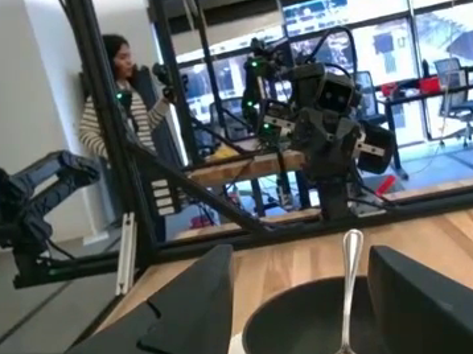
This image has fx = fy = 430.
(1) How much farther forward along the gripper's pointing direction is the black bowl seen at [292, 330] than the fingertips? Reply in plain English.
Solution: Estimated 229 millimetres.
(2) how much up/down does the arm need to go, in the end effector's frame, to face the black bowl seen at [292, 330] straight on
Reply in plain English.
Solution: Approximately 202 millimetres down.
